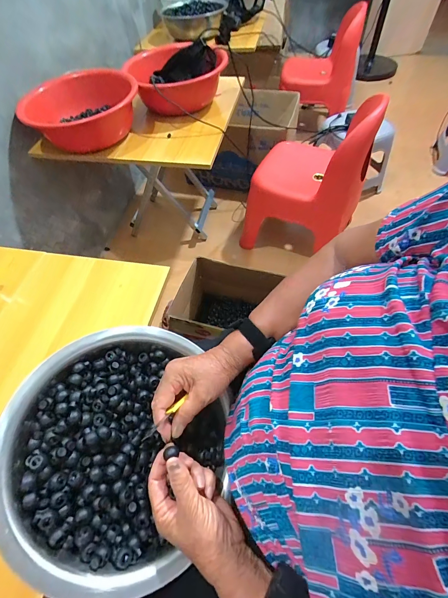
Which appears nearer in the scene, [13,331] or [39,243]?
[13,331]

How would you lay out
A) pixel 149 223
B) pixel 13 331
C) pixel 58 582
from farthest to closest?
pixel 149 223 > pixel 13 331 > pixel 58 582

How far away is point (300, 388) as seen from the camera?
24.6 cm

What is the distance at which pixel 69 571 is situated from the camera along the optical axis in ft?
0.967

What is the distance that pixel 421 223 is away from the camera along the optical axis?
0.248 meters

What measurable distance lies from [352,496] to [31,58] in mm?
1329

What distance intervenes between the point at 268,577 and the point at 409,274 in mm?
318

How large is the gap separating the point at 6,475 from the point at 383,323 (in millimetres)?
409

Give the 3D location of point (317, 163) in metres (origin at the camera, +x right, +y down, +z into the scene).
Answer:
(0.379, -0.546, 1.159)

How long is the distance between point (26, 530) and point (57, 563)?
4.7cm

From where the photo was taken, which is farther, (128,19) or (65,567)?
(128,19)

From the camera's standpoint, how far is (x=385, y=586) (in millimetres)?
158

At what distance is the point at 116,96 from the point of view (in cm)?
94.0

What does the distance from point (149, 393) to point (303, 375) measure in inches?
9.92

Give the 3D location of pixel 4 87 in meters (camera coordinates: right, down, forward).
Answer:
(-0.645, -0.621, 0.842)

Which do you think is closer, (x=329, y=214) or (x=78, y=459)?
(x=78, y=459)

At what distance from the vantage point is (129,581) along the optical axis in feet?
0.997

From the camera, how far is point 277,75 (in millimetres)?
2021

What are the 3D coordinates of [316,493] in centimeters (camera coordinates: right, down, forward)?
(6.7, 14.1, 20.8)

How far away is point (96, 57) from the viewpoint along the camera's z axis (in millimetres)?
1126

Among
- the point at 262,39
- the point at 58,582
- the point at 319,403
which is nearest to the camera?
the point at 319,403

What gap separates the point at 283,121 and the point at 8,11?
1.222 m

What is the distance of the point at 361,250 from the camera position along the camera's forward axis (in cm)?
35.0
